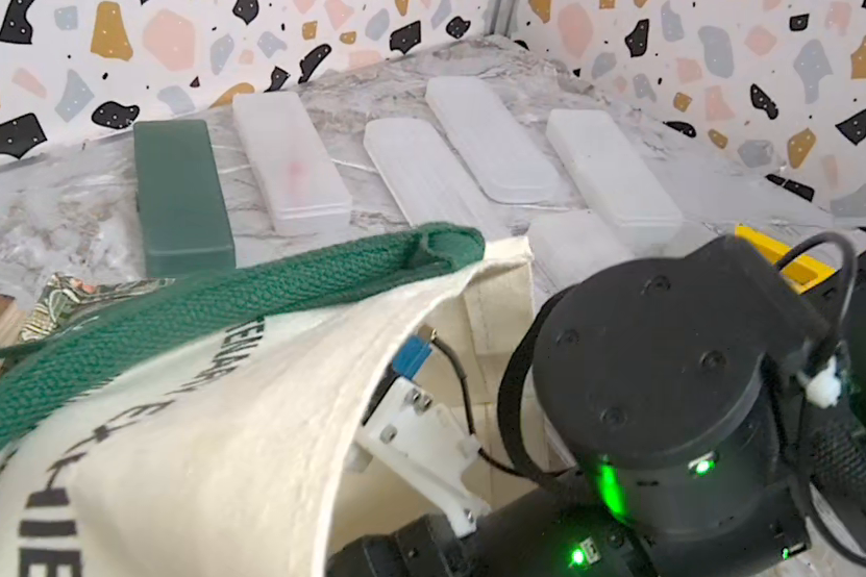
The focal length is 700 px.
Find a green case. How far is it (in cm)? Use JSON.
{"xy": [179, 199], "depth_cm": 58.0}
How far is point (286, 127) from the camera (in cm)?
67.2
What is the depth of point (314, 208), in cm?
60.4
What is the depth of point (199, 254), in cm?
54.0
